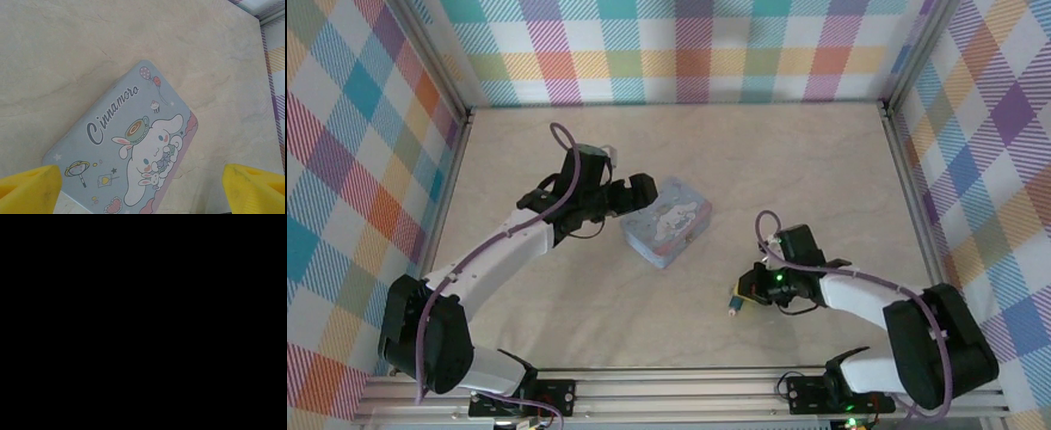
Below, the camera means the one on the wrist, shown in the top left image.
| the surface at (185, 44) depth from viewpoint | 15.2 inches |
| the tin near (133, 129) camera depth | 7.8 inches |
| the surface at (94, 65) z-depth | 10.4 inches |
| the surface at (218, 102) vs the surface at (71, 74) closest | the surface at (71, 74) |
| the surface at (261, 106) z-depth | 21.1 inches |
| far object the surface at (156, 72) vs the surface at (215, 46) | the surface at (215, 46) |
